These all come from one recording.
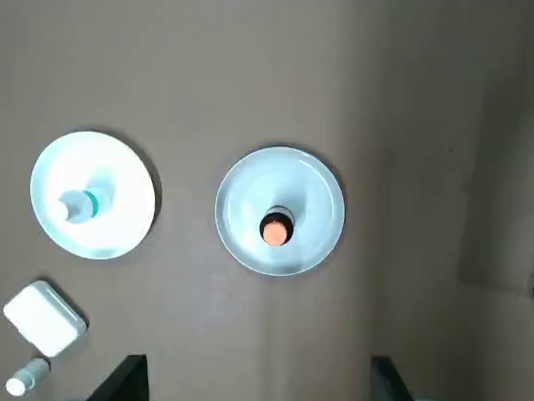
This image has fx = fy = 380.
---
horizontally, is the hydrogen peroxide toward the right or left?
left
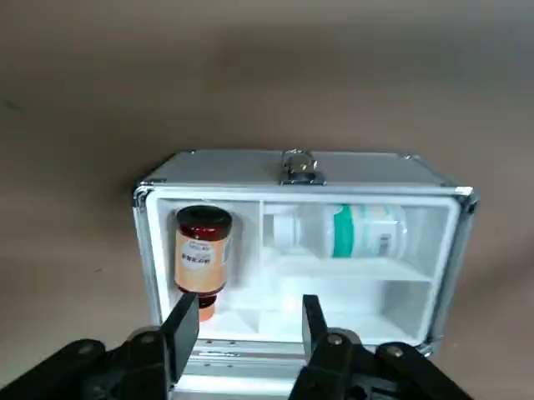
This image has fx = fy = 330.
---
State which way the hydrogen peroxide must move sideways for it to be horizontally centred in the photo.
left
